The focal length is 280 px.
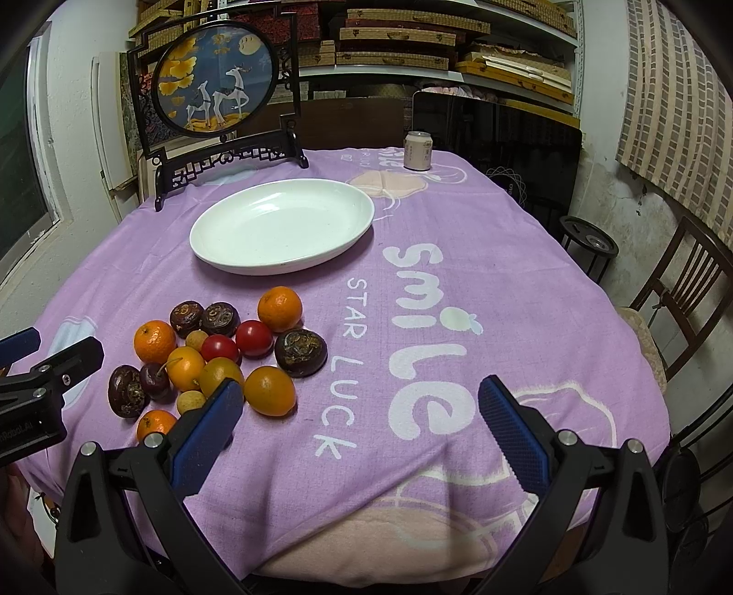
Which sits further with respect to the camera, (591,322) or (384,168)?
(384,168)

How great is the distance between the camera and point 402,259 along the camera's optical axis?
33.0cm

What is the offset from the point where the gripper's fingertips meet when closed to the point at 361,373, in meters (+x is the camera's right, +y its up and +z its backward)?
(-0.002, -0.022, -0.087)

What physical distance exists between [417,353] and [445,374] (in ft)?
0.102

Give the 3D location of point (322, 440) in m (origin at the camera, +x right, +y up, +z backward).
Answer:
(-0.027, -0.096, -0.172)

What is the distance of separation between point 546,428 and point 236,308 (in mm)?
277

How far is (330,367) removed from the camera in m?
0.219

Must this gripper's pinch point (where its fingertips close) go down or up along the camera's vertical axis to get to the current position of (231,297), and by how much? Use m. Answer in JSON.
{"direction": "up", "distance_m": 0.038}

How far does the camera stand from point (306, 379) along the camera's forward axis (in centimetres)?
21.1

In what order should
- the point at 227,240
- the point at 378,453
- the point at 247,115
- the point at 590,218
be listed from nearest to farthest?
the point at 378,453, the point at 227,240, the point at 247,115, the point at 590,218

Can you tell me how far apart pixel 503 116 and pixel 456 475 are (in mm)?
1444

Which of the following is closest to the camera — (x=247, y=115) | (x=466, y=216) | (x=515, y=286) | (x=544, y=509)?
(x=544, y=509)

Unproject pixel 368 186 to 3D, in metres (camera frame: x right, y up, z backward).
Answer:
(0.011, 0.211, -0.505)

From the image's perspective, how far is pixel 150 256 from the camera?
1.123 ft

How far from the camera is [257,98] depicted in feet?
1.675

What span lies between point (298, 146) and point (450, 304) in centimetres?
57.3

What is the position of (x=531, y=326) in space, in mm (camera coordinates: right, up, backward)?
(166, -28, -242)

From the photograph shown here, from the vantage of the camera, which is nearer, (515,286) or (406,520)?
(406,520)

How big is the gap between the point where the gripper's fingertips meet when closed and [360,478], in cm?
7.8

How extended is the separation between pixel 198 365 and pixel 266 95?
637 millimetres

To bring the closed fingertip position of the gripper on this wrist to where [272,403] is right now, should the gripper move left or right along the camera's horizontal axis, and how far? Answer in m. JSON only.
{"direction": "left", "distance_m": 0.061}

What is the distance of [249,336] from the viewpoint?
212 millimetres

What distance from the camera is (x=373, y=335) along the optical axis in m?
0.245

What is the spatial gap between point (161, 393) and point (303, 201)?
1.176 ft

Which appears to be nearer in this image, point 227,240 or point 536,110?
point 227,240

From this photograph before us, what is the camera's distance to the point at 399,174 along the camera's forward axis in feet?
1.835

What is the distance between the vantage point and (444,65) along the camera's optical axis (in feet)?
3.084
